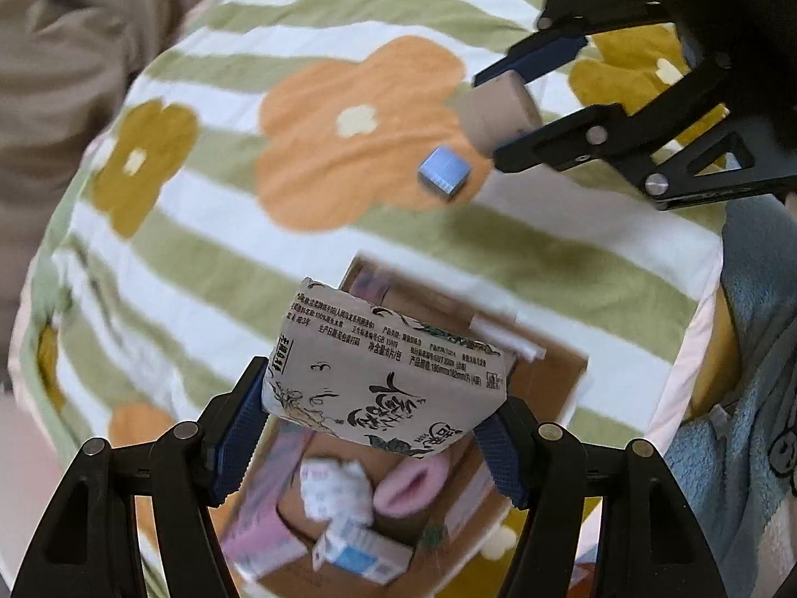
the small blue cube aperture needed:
44 millimetres.
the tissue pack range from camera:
80 millimetres.
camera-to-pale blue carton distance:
259 millimetres.
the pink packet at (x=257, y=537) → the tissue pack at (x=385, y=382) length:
324 millimetres.
